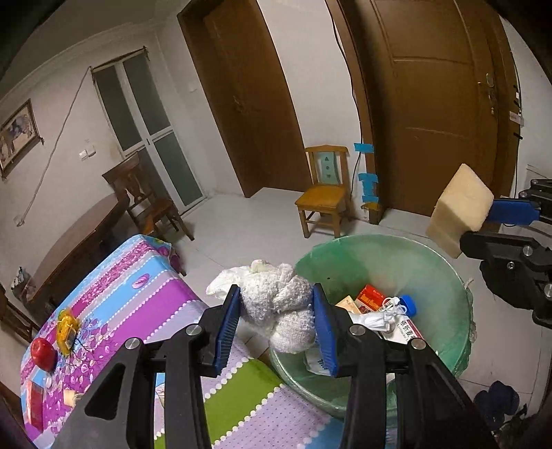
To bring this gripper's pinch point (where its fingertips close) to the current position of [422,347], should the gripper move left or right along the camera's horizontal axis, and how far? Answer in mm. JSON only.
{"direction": "right", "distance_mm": 55}

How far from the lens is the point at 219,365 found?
2.51 inches

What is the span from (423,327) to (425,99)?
45.39 inches

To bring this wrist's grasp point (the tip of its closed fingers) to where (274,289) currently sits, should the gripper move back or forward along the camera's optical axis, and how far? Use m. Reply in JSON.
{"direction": "back", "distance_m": 0.029}

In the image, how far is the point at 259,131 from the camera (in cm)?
167.2

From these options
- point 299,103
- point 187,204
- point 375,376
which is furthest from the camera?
point 187,204

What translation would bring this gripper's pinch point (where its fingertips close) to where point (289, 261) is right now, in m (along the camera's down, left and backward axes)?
(0.122, -0.079, -1.116)

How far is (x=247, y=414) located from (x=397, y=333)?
8.64 inches

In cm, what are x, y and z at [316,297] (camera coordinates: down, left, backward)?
(3.1, -2.0, -10.1)

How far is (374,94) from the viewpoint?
873 millimetres

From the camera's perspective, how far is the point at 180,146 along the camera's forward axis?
2025mm

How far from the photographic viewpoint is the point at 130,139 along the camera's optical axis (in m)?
1.609

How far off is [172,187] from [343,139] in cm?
185.4

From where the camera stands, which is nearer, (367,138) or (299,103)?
(367,138)

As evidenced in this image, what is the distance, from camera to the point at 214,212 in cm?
207.0

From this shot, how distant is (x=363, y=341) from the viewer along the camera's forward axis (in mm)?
67

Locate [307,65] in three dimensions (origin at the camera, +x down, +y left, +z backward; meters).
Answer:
(-0.913, -0.171, -0.869)

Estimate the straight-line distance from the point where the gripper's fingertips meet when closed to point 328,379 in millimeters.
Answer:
144

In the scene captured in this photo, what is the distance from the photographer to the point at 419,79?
687mm

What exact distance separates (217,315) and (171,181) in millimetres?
2384

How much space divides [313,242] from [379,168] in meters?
0.604

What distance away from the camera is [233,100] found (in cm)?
161.3

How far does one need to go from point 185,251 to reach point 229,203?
70.8 cm

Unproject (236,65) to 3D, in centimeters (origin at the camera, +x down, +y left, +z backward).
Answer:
(-138.6, 32.9, -130.9)

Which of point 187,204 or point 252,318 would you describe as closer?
point 252,318

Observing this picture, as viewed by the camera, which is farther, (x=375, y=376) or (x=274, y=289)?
(x=274, y=289)

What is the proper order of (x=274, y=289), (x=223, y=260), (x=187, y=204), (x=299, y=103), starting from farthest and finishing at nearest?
1. (x=187, y=204)
2. (x=223, y=260)
3. (x=299, y=103)
4. (x=274, y=289)
